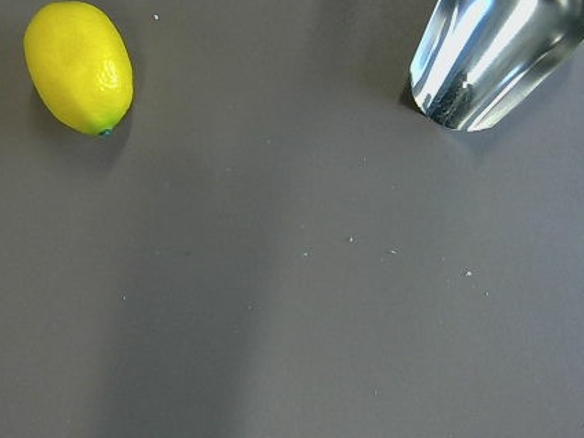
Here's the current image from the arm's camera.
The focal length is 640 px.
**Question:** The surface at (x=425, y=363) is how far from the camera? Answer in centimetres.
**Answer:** 42.7 centimetres

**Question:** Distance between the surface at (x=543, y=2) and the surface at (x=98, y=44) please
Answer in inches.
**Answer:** 11.6 inches

